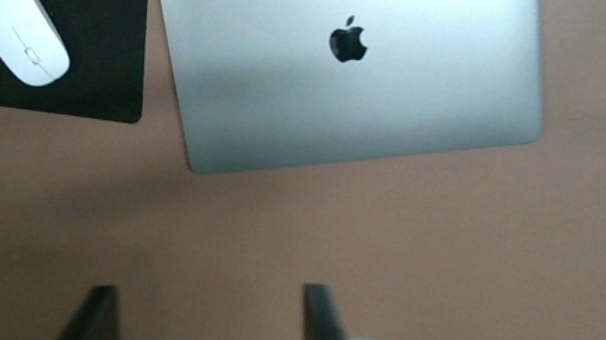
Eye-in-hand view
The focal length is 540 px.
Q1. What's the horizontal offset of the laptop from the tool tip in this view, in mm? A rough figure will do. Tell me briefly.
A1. Taken left-right from the claw, the laptop is located 113 millimeters to the right.

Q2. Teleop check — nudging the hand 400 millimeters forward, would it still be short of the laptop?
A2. No

